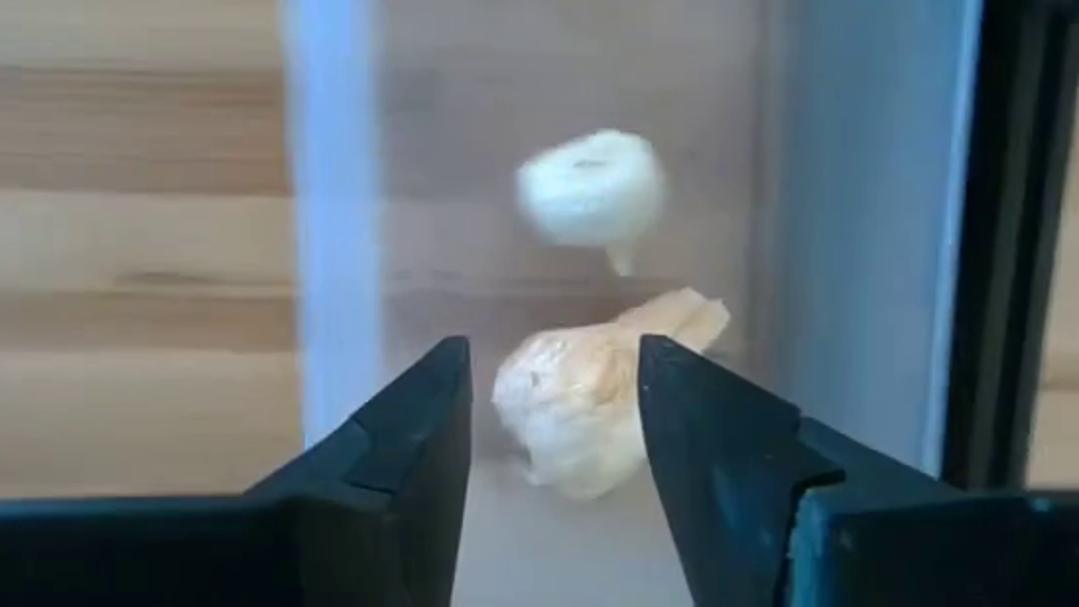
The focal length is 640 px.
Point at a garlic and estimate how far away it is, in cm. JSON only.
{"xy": [593, 190], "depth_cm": 17.7}
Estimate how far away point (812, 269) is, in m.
0.186
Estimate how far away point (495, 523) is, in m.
0.197
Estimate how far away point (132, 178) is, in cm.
17.4
